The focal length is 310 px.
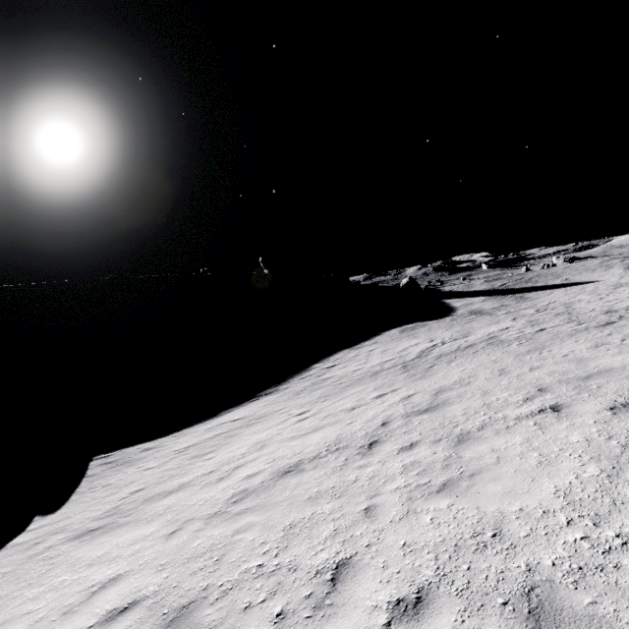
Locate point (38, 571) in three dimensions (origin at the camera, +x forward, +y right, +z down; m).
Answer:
(6.33, -5.55, 5.17)

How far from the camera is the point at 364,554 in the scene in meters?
4.27

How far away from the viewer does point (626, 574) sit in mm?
2963

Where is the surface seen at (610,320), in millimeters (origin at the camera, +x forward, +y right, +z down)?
(13672, 12881, 278)

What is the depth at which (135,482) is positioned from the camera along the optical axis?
1045 centimetres

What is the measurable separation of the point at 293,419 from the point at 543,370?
897 cm

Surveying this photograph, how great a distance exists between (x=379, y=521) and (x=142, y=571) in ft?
13.5

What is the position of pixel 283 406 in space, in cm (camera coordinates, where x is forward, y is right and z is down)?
(1572, -155, 459)

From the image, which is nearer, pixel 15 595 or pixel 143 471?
pixel 15 595

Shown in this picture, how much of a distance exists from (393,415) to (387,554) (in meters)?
5.86

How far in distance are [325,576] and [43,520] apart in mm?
9814

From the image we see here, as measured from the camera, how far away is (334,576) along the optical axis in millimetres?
4027

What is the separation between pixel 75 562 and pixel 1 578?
4.96 ft

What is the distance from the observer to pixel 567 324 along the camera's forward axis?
50.5 ft

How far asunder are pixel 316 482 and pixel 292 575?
8.96ft

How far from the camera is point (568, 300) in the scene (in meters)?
27.2

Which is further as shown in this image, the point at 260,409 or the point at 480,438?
the point at 260,409

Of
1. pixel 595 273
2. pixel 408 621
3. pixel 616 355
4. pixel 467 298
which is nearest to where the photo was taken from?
pixel 408 621

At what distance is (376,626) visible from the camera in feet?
10.4

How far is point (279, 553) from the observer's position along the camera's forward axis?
189 inches

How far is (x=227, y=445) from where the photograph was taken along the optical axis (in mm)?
11969

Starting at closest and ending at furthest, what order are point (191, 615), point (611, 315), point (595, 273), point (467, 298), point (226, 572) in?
point (191, 615), point (226, 572), point (611, 315), point (595, 273), point (467, 298)
